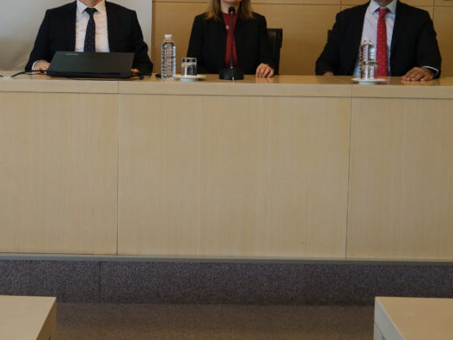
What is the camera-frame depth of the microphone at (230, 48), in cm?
290.7
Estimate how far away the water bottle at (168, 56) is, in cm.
288.0
